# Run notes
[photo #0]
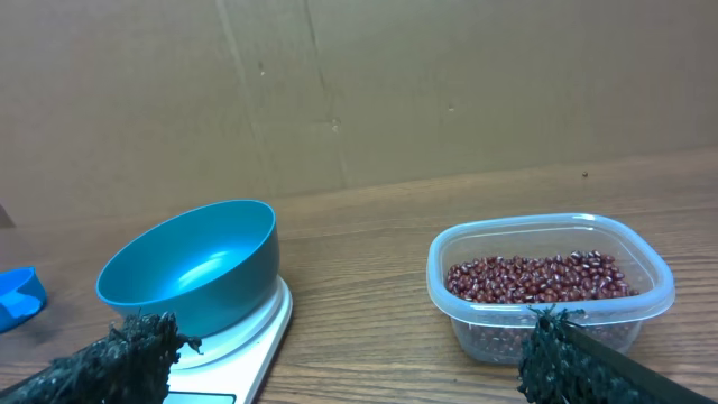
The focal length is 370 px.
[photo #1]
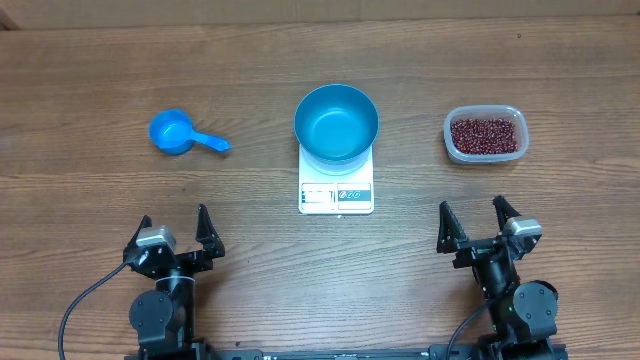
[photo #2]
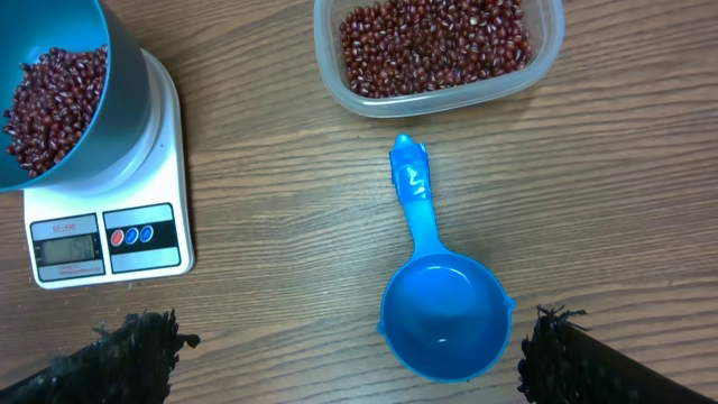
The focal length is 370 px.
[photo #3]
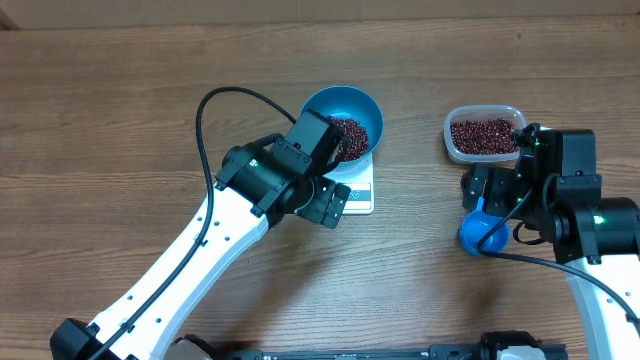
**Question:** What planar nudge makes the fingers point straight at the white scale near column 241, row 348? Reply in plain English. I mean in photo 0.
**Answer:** I'd say 4.0 inches to the left and 7.1 inches down.

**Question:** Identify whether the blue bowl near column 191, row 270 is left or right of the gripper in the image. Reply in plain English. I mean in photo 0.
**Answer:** I'd say left.

